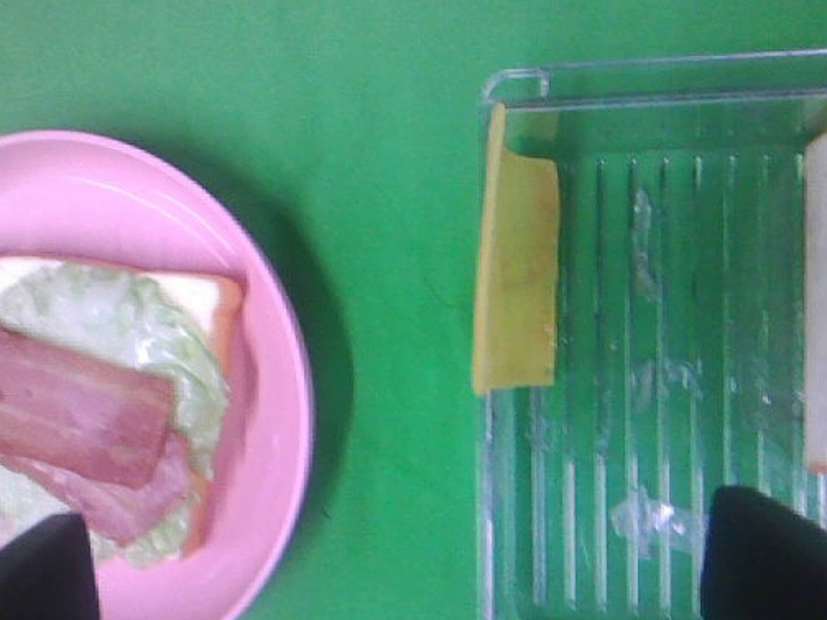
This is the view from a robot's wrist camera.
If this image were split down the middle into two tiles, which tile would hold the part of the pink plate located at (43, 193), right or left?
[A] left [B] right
A
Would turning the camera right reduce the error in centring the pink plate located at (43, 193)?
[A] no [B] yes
A
